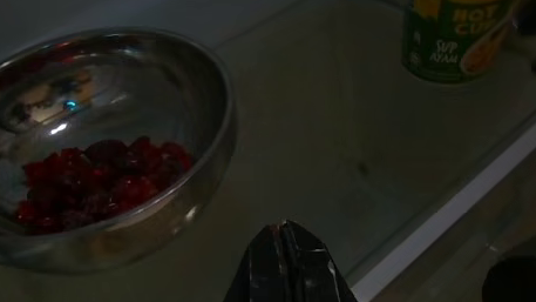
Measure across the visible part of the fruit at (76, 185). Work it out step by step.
Real size ≈ 10.3 cm
Edges: (16, 207), (184, 149)
Size in pixels = √((184 - 16)² + (207 - 149)²) = 178 px
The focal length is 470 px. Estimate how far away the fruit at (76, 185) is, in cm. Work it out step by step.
Distance from the camera = focal length · real size / size in pixels = 470 · 10.3 / 178 = 27.2 cm
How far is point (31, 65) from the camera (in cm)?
29.3
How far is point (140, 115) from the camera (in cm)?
31.0
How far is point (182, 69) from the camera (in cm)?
28.9
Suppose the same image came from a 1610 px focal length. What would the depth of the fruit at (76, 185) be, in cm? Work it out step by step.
Distance from the camera = focal length · real size / size in pixels = 1610 · 10.3 / 178 = 93.2 cm
